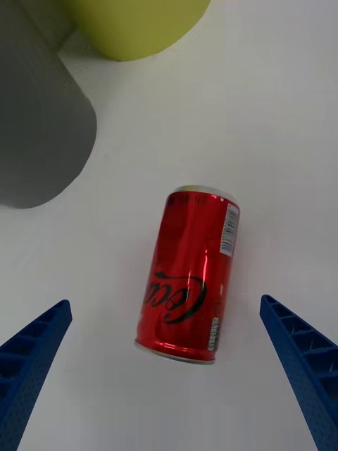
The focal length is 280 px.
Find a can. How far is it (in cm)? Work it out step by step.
Location: (189, 274)
Endpoints: (172, 358), (210, 188)
Apparent size = sqrt((210 - 172)^2 + (358 - 188)^2) = 174 px
True size ≈ 10.2 cm
Depth = focal length * true size / apparent size = 280 * 10.2 / 174 = 16.4 cm
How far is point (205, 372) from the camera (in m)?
0.188
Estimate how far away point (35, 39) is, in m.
0.217
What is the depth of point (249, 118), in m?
0.236
